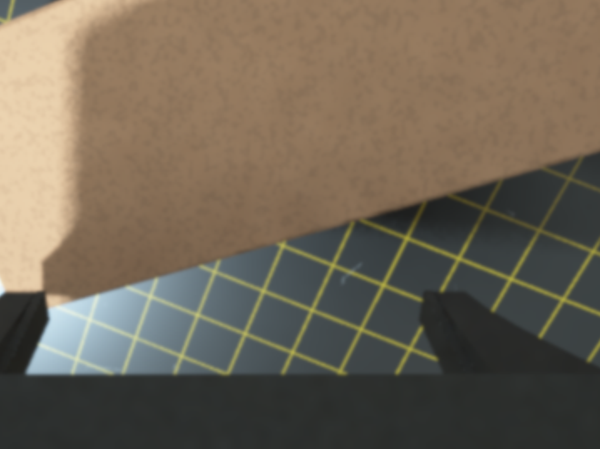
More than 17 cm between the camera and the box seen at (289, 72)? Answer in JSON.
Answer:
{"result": false}
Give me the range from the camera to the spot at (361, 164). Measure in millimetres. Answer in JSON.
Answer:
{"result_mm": 103}
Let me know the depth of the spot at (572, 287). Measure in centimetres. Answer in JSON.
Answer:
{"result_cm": 14.8}
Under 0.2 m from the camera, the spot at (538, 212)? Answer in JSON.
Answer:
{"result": true}
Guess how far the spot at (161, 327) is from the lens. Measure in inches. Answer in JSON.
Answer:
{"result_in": 6.1}
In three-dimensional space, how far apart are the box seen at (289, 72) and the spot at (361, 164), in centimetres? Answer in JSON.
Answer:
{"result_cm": 1.9}
